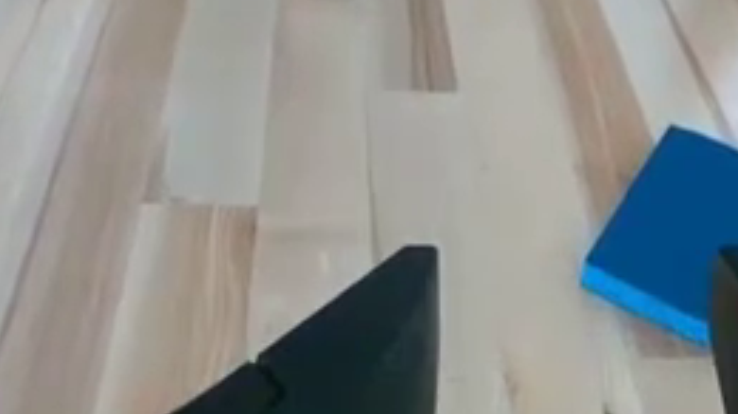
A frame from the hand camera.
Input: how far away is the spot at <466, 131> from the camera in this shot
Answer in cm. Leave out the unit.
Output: 41.0
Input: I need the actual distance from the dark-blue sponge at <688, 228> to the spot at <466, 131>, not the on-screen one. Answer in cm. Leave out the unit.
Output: 10.8
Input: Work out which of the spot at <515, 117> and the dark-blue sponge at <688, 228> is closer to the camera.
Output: dark-blue sponge at <688, 228>
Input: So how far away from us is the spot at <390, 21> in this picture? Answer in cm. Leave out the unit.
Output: 47.1
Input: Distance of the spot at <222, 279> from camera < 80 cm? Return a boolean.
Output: true
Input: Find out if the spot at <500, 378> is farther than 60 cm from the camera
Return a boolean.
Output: false
